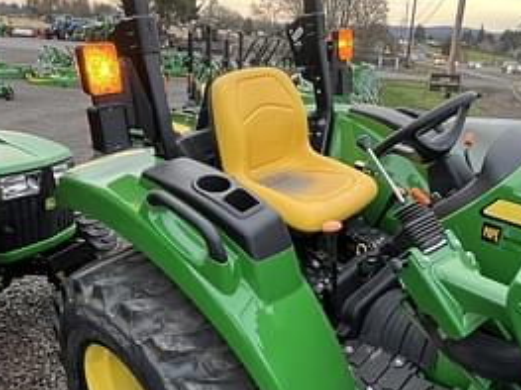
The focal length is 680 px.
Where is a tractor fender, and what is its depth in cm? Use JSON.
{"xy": [236, 309], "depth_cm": 164.0}
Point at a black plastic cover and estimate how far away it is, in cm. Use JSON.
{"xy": [222, 204], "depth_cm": 171.4}
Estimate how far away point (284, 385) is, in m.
1.583
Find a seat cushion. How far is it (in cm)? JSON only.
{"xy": [282, 151], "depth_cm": 236.5}
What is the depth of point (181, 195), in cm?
175.0
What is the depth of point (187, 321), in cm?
175.7
